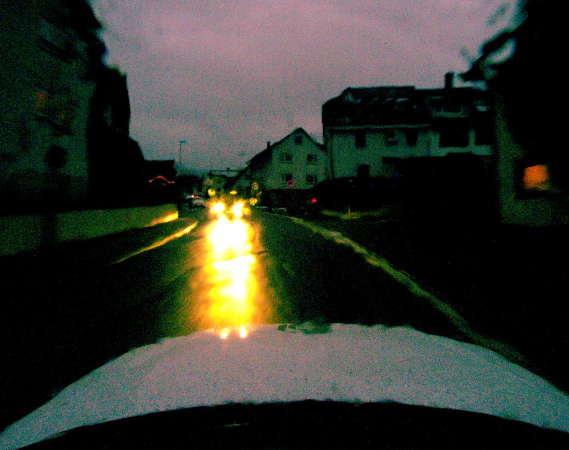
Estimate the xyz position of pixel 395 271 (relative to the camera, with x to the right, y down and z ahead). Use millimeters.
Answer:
(2216, 900, 6762)

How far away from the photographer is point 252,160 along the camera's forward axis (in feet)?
184

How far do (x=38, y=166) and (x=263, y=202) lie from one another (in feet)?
118

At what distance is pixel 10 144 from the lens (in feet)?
39.4

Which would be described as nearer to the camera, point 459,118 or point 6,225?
point 6,225

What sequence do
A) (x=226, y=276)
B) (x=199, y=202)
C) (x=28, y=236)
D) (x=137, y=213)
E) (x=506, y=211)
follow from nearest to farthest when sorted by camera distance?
(x=226, y=276) → (x=28, y=236) → (x=506, y=211) → (x=137, y=213) → (x=199, y=202)

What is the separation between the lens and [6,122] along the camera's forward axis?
11816 mm

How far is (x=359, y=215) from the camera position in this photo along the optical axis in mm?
20906

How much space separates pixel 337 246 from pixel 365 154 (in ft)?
56.4

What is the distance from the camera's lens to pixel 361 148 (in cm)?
2578

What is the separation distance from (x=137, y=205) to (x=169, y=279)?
10914 millimetres

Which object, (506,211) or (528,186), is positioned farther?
(506,211)

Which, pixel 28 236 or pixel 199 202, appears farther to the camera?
pixel 199 202

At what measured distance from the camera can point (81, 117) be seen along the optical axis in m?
15.0

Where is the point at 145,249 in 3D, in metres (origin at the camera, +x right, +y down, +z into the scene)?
(-4.22, 0.71, 10.66)

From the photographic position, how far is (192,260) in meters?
8.69

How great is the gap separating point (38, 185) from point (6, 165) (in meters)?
1.38

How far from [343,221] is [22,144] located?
1407 cm

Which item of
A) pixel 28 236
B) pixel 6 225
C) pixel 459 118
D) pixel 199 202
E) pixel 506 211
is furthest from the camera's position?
pixel 199 202

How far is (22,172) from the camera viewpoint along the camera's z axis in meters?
12.5

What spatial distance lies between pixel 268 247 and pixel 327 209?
46.4 ft

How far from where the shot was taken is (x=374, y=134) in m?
25.6

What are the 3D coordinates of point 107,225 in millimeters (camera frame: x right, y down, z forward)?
(-6784, 1, 13468)
